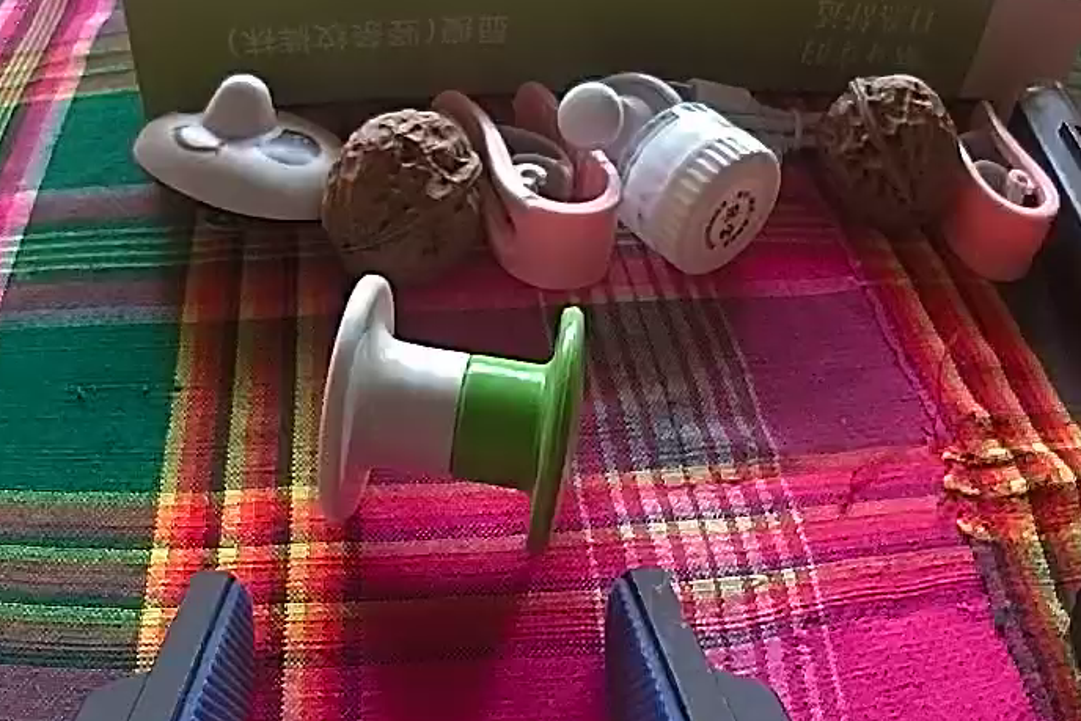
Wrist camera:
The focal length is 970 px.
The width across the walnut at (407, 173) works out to 0.026 metres.
